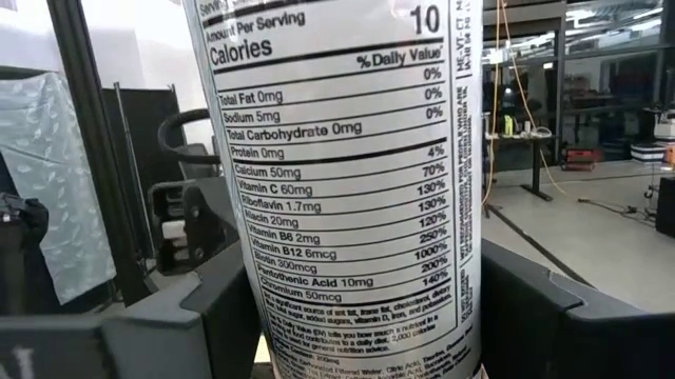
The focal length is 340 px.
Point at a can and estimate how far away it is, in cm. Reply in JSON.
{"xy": [341, 78], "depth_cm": 5.4}
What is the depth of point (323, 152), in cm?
5.8
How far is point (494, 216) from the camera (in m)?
3.715
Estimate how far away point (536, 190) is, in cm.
417.3
